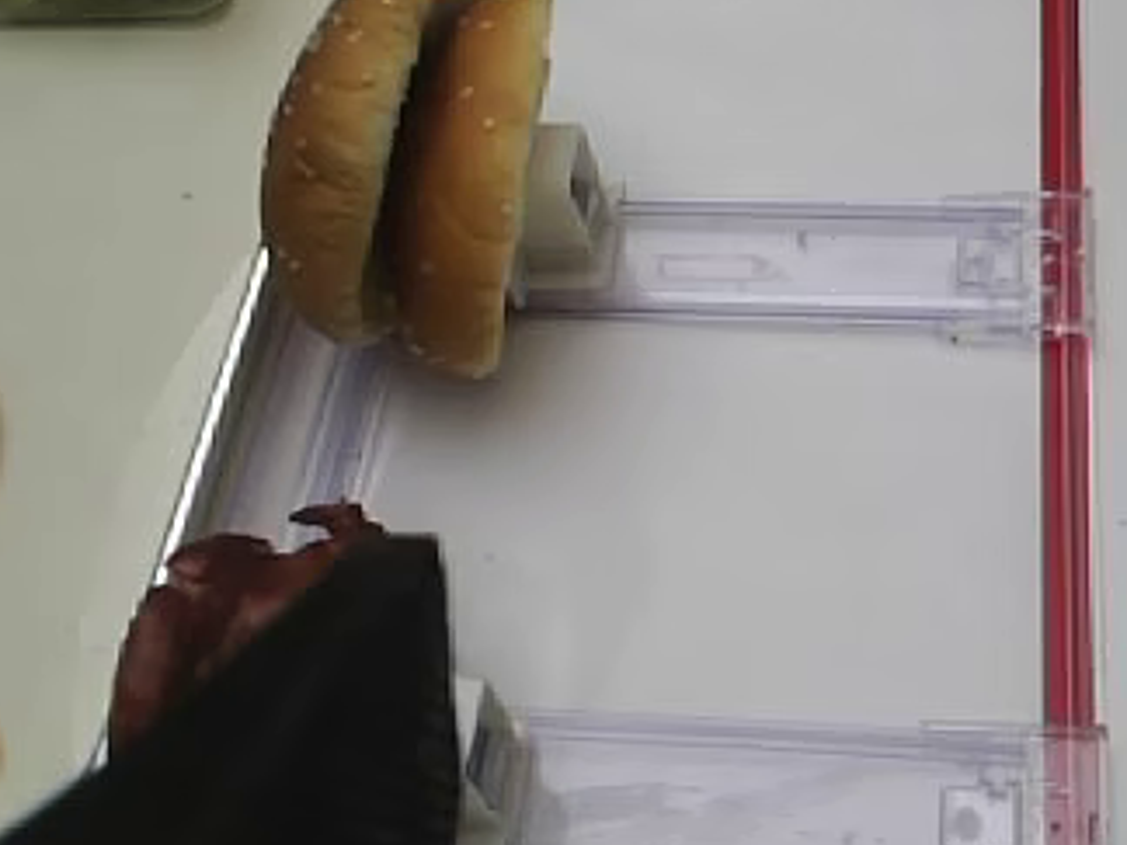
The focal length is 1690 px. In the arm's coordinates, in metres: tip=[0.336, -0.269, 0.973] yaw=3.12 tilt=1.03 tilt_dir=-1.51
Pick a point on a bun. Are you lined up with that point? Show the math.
Bun: at (332, 133)
Going straight down, the gripper lands: below the image
Error right in the image ≈ -0.110 m
Error up in the image ≈ 0.164 m
Image right, in the arm's axes = (cos(yaw), sin(yaw)) = (cos(3.12), sin(3.12)) = (-1.000, 0.022)
Image up, in the arm's axes = (-sin(yaw), cos(yaw)) = (-0.022, -1.000)
Move = error right · image right + error up · image up = -0.110 · (-1.000, 0.022) + 0.164 · (-0.022, -1.000) = (0.106, -0.166) m
Target = tip + move = (0.336, -0.269) + (0.106, -0.166) = (0.442, -0.435) m
Distance to move = √(0.106² + (-0.166)²) = 0.197 m
Lined up (within 0.02 m)? 0.197 ≥ 0.02, so no
